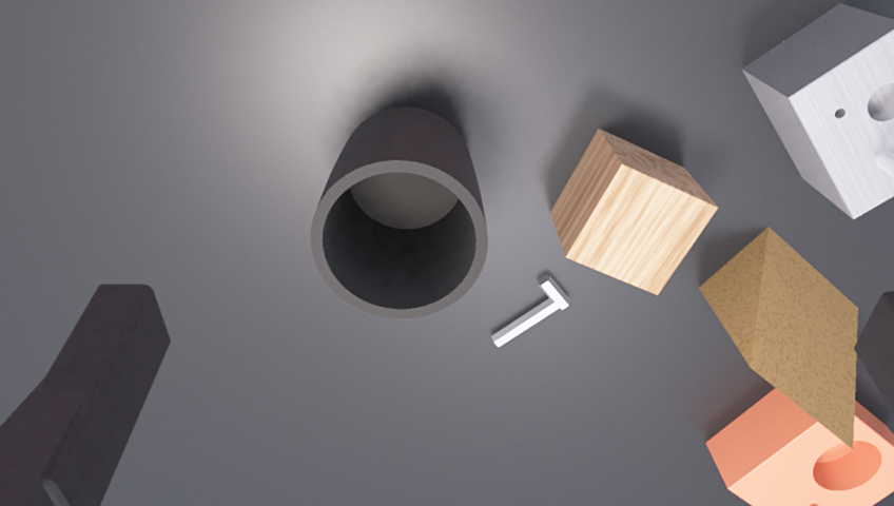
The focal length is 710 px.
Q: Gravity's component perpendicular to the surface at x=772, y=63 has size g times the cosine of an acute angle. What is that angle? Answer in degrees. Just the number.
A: 90
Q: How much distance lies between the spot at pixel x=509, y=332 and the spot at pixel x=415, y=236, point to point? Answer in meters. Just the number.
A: 0.085
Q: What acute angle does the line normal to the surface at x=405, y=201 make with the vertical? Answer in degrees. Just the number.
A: 0
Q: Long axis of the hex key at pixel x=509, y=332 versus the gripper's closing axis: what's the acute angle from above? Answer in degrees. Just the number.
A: 39
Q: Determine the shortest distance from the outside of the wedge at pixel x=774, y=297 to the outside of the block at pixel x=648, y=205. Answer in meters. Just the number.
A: 0.049
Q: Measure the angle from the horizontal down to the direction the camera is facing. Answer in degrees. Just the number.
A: 62
